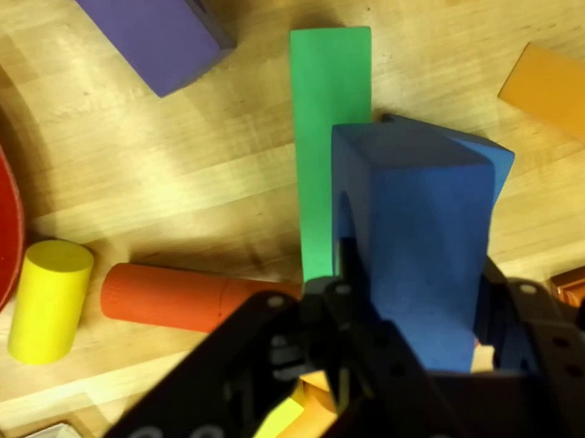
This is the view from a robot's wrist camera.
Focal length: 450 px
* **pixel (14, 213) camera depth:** 280 mm.
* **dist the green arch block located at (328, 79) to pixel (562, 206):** 215 mm.
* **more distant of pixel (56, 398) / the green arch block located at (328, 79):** Pixel (56, 398).
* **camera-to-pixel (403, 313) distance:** 137 mm.
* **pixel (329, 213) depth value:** 227 mm.
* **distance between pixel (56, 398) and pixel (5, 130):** 211 mm.
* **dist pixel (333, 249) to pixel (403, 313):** 84 mm.
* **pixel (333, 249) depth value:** 218 mm.
